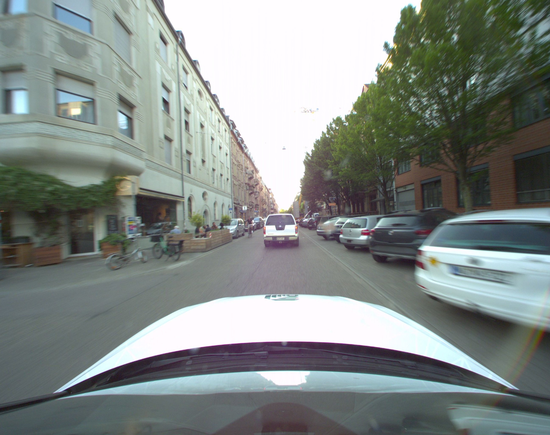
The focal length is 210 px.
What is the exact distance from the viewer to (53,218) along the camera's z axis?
8.26m

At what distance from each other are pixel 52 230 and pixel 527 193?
70.8 ft

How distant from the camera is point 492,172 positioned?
11871mm

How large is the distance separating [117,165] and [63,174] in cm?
177

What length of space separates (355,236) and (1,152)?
43.8 ft

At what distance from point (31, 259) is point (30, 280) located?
2832 mm

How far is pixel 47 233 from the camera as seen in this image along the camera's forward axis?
815 centimetres

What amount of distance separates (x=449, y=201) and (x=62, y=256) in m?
22.2

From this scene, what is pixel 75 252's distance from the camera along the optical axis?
9.24 meters

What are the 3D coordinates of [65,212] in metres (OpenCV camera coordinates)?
(-8.91, -0.15, 8.57)

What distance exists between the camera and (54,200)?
7.42m

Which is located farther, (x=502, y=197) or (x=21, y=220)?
(x=502, y=197)

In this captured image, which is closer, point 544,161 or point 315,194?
point 544,161

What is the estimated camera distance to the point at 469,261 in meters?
2.58

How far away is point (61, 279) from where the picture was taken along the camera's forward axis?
19.2 ft

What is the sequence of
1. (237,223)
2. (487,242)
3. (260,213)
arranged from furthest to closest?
(260,213) > (237,223) > (487,242)

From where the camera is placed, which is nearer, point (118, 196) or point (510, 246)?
point (510, 246)

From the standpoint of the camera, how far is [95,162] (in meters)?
8.46

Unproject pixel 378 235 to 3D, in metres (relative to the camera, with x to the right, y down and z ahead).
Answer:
(2.88, 0.56, 5.94)

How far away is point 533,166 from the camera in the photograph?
10.0 meters

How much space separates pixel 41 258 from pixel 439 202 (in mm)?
23246

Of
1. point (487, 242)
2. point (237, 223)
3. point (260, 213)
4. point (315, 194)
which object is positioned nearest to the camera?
point (487, 242)

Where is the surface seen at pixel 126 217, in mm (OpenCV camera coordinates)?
(-7253, 49, 9832)
